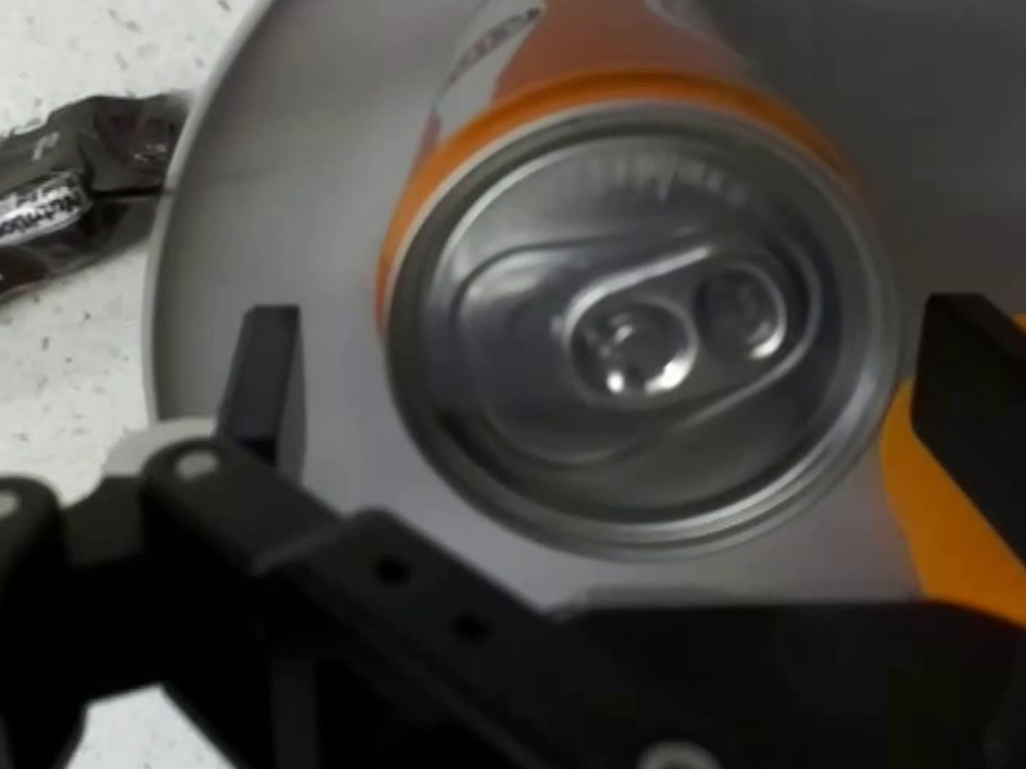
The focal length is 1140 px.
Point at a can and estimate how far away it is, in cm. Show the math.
Pixel: (639, 320)
Edge pixels: (428, 459), (796, 112)
Apparent size = √((796 - 428)² + (459 - 112)²) = 506 px
Actual size ≈ 5.6 cm
Depth = focal length × actual size / apparent size = 1140 × 5.6 / 506 = 12.6 cm
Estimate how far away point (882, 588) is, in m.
0.25
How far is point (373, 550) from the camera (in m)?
0.09
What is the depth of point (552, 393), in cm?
12.6
